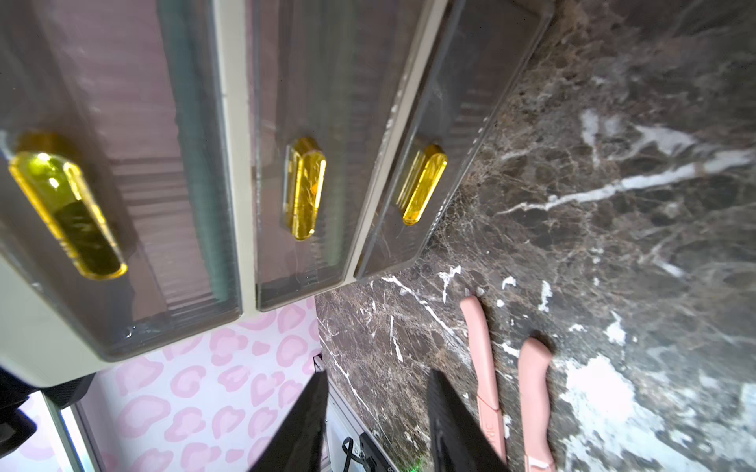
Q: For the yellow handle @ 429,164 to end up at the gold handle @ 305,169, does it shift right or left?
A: left
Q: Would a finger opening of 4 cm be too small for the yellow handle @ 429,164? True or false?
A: false
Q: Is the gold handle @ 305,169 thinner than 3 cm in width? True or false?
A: true
